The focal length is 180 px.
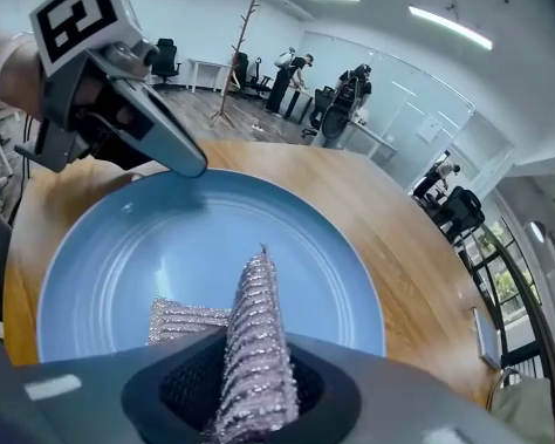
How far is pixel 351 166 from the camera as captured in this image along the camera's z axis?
520 mm

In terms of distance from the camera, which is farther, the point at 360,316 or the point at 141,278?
the point at 360,316

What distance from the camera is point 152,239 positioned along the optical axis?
4.93 inches

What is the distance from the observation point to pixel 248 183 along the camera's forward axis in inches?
7.58

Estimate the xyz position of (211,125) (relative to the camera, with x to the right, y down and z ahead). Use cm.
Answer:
(-87.8, -138.3, 226.2)

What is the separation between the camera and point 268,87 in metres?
4.232

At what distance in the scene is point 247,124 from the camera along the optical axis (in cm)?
276.3

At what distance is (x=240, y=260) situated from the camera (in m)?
0.154

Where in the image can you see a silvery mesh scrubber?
(254, 330)

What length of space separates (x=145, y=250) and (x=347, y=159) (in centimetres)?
58.7

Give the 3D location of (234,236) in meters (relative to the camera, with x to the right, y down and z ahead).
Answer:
(-0.041, 0.013, 0.169)

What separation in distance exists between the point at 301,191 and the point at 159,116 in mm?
223

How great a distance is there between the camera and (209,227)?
0.529 feet

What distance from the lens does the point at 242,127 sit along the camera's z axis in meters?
2.621

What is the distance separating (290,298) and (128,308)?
13.1cm

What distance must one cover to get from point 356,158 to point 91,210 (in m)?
0.725

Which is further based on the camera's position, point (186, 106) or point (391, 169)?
point (391, 169)

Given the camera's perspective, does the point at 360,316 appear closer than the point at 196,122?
Yes
